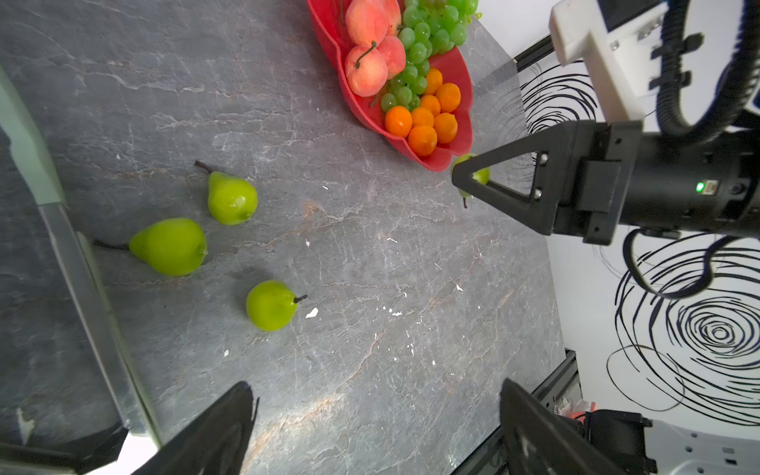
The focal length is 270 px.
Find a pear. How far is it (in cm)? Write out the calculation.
Location: (233, 198)
Opposite edges: (213, 216), (229, 175)
Apparent size = sqrt((229 - 213)**2 + (216 - 175)**2) = 44 px
Real size ~ 2.6 cm
Distance from the camera = focal length * real size / apparent size = 270 * 2.6 / 44 = 16.0 cm
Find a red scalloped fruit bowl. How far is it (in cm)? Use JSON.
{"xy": [455, 65], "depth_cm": 36.5}
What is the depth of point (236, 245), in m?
0.187
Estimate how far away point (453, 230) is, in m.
0.378
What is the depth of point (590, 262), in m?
0.626
